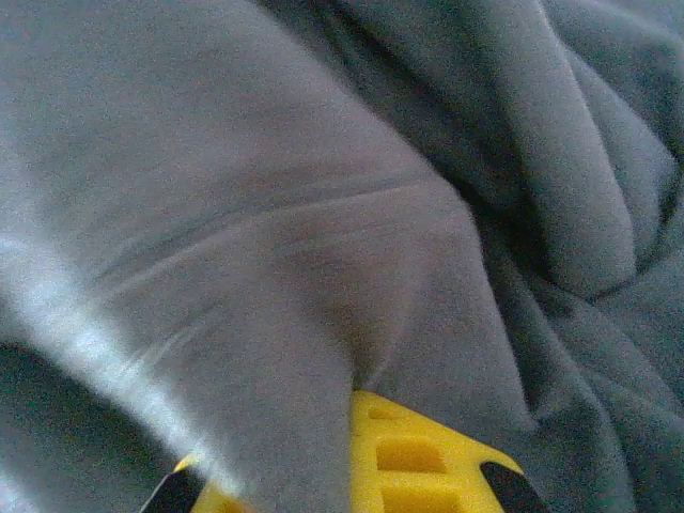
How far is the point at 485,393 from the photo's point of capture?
0.10 m

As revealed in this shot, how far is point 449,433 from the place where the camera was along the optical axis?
0.07 meters

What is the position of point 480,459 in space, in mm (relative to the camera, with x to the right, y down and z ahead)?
(21, 31, 64)

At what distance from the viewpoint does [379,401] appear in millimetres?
85

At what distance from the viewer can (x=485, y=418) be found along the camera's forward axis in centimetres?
10.4

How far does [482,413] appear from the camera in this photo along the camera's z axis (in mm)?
104

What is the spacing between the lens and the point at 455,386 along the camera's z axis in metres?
0.10

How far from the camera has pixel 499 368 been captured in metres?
0.10

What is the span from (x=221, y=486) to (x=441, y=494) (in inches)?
1.21

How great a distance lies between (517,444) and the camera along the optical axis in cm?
10.6

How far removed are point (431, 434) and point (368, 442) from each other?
0.038 feet

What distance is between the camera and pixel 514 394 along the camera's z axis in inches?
4.11

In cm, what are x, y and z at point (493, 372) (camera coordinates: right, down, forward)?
(3.7, 2.9, 10.3)

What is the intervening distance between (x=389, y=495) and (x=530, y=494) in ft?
0.06

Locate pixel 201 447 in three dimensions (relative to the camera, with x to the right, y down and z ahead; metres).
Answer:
(-0.020, 0.026, 0.057)
